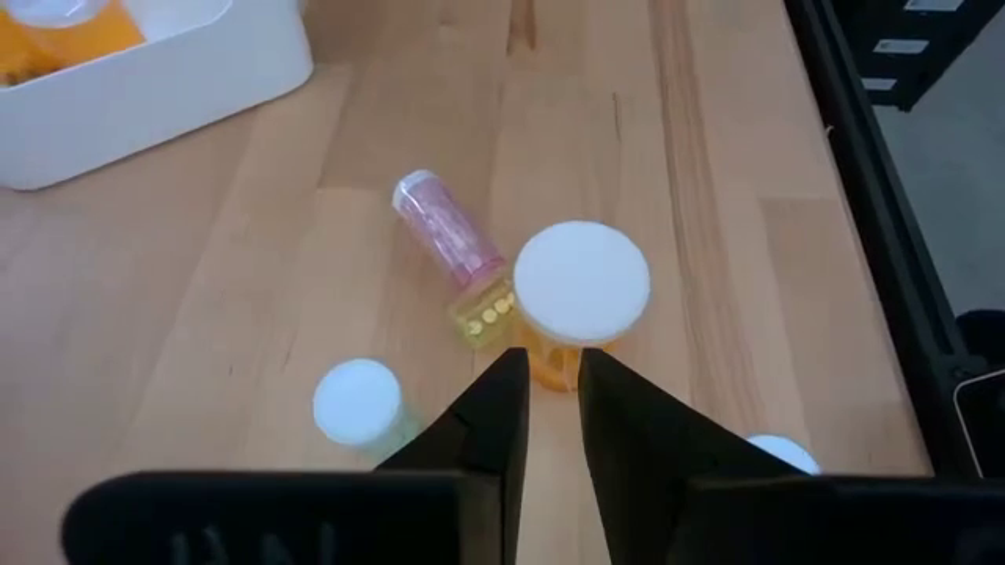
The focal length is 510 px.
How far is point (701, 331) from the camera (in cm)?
23.1
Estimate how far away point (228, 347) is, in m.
0.229
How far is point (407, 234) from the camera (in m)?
0.258
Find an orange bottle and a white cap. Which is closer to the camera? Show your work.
Orange bottle: pixel (82, 30), depth: about 24.2 cm
White cap: pixel (581, 269), depth: about 17.0 cm
Depths: 17.0 < 24.2
Closer: white cap
